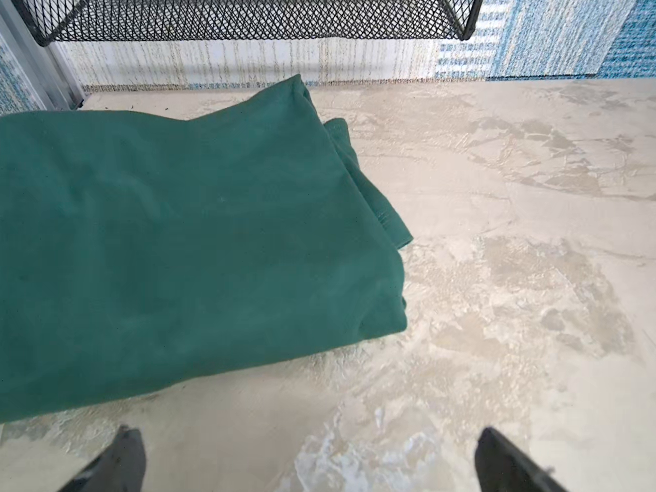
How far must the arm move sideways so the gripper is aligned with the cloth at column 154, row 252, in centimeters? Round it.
left 9 centimeters
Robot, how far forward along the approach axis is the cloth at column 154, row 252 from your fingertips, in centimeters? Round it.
about 12 centimeters
